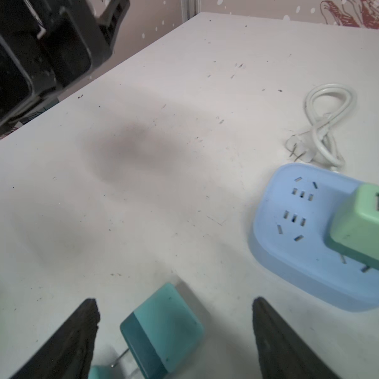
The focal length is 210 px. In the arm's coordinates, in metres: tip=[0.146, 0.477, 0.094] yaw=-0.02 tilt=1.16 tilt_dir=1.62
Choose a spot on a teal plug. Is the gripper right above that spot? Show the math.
Teal plug: at (161, 331)
Spot straight below the gripper: (187, 328)
Error right in the picture ≈ -0.016 m
Error up in the picture ≈ -0.001 m
Picture right, in the arm's axes = (cos(yaw), sin(yaw)) = (cos(-0.02), sin(-0.02)) = (1.000, -0.020)
Picture up, in the arm's axes = (-sin(yaw), cos(yaw)) = (0.020, 1.000)
Move = error right × picture right + error up × picture up = -0.016 × (1.000, -0.020) + (-0.001) × (0.020, 1.000) = (-0.016, -0.001) m
New position = tip + move = (0.146, 0.477) + (-0.016, -0.001) = (0.130, 0.476) m
Length of the move = √((-0.016)² + (-0.001)²) = 0.016 m
Lined up (within 0.02 m)? 0.016 < 0.02, so yes
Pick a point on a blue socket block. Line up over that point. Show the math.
Blue socket block: at (296, 230)
Spot straight below the gripper: (187, 328)
Error right in the picture ≈ 0.087 m
Error up in the picture ≈ 0.058 m
Picture right, in the arm's axes = (cos(yaw), sin(yaw)) = (cos(-0.02), sin(-0.02)) = (1.000, -0.020)
Picture up, in the arm's axes = (-sin(yaw), cos(yaw)) = (0.020, 1.000)
Move = error right × picture right + error up × picture up = 0.087 × (1.000, -0.020) + 0.058 × (0.020, 1.000) = (0.088, 0.056) m
New position = tip + move = (0.146, 0.477) + (0.088, 0.056) = (0.234, 0.533) m
Length of the move = √(0.088² + 0.056²) = 0.104 m
Already lined up (within 0.02 m)? 0.104 ≥ 0.02, so no
